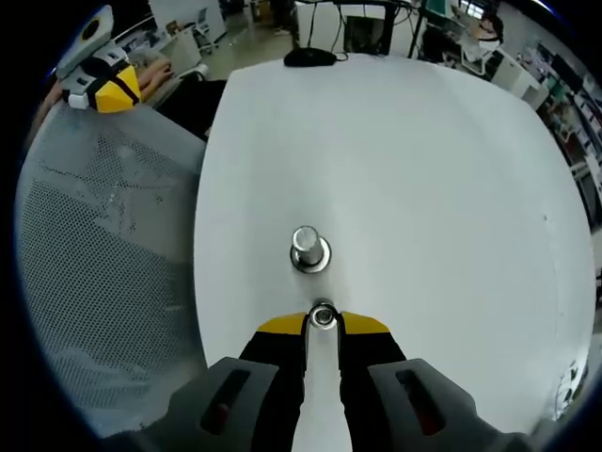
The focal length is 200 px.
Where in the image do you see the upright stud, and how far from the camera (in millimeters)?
[308,249], 130 millimeters

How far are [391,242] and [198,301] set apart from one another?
0.722 feet

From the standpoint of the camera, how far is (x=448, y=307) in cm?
16.7

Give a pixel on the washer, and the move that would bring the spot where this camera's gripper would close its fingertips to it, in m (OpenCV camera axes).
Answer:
(323, 314), offset (-0.006, 0.005, -0.004)

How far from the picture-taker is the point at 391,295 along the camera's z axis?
0.580ft

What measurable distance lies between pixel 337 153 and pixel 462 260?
0.655 feet

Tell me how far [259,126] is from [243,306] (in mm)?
241

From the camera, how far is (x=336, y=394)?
0.14 meters

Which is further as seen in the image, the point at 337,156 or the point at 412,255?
the point at 337,156

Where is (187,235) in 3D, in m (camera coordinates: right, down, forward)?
(-0.175, 0.014, 0.234)

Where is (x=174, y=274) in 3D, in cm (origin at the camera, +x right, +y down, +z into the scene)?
(-18.1, 6.3, 20.5)

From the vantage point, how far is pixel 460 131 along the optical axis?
248 millimetres

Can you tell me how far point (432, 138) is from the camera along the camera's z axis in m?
0.24

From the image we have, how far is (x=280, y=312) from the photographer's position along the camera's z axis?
0.18 metres

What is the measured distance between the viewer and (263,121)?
10.33 inches

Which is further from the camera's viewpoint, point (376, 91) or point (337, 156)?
point (376, 91)

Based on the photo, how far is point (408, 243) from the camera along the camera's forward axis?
0.19 meters

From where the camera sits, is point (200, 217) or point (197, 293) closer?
point (197, 293)

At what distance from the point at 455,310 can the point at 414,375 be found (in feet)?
0.58
